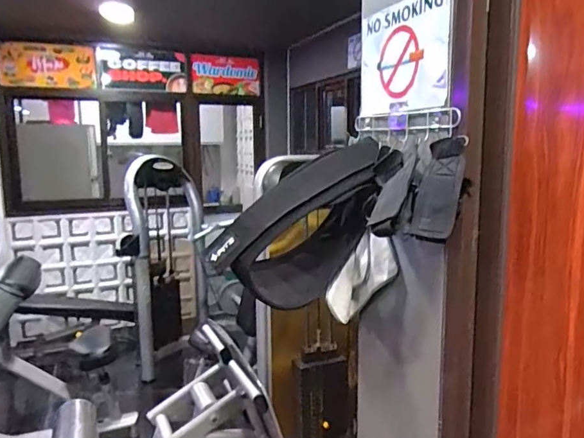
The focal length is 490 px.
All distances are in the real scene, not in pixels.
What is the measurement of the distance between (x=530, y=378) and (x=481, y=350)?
10.8 centimetres

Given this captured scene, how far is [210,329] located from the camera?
1.627 metres

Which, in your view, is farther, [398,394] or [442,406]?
[398,394]

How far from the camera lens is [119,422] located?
239.5 cm

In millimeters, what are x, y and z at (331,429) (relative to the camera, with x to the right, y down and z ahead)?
(185, 981, 2258)

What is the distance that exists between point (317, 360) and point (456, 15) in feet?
5.923

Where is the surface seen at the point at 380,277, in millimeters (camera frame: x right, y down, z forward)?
(187, 122, 1015)

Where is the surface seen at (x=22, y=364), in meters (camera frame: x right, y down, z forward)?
(-1.322, 0.717, 2.451)

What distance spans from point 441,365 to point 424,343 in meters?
0.062

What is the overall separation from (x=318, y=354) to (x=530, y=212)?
167.7 cm

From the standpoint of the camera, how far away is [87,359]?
2.326 meters

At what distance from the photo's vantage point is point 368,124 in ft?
3.436

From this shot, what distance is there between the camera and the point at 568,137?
679mm

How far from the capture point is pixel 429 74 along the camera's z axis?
85.7cm

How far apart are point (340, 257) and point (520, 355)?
0.423 meters

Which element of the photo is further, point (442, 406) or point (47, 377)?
point (47, 377)

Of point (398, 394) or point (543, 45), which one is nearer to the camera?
point (543, 45)

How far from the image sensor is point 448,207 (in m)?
0.742

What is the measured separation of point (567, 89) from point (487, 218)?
0.245 metres

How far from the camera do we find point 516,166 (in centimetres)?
77.6

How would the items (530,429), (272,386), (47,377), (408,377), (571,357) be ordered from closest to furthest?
(571,357)
(530,429)
(408,377)
(272,386)
(47,377)

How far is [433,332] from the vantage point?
90.6 centimetres

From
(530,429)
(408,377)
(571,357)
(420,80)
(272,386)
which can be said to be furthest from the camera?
(272,386)
